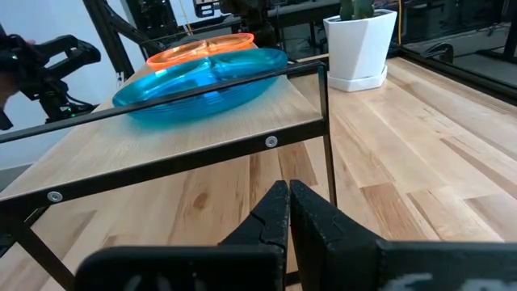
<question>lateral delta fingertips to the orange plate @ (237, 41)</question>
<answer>That's 0.053 meters to the left.</answer>
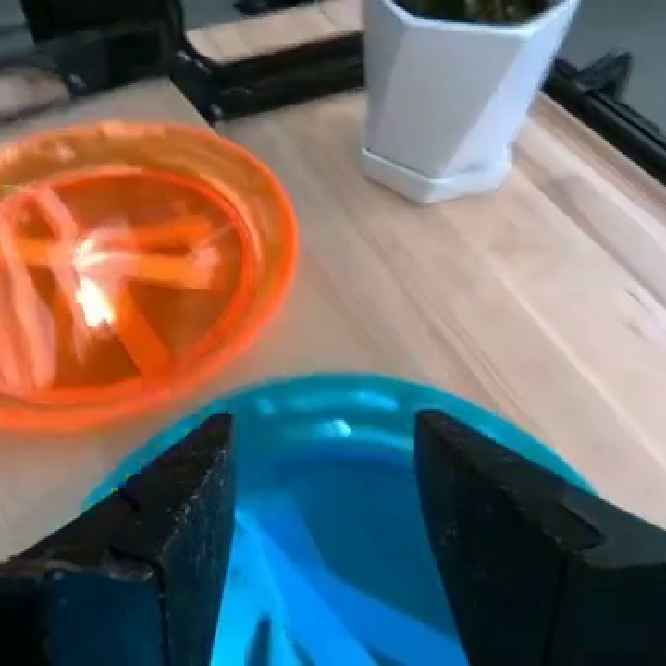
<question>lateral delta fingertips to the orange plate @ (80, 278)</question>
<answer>That's 0.085 meters to the left.</answer>
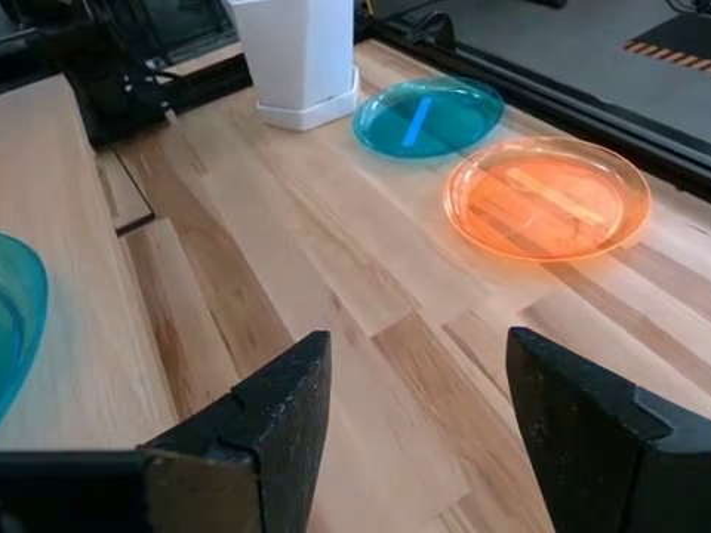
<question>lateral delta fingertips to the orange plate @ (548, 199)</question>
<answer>That's 0.133 meters to the right.</answer>
